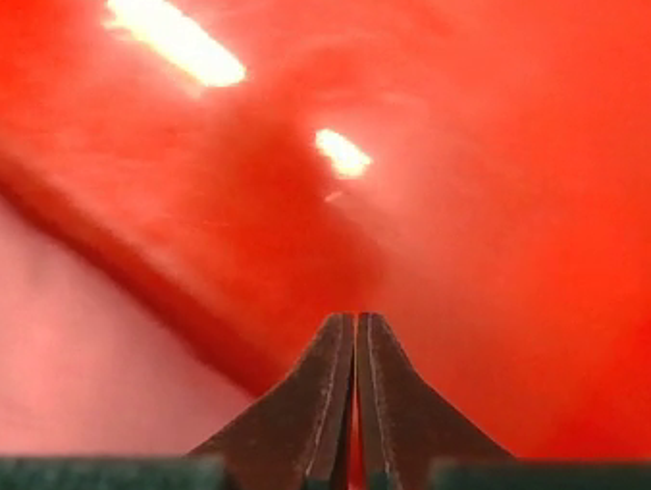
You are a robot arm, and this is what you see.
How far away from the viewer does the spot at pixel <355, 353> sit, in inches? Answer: Approximately 4.8 inches
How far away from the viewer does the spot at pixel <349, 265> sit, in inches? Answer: Approximately 8.3 inches
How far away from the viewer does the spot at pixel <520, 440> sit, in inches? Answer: Approximately 8.8 inches
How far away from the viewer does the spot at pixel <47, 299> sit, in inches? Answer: Approximately 7.2 inches
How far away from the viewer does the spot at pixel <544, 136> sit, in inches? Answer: Approximately 8.3 inches
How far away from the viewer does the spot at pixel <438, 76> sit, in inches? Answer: Approximately 8.1 inches
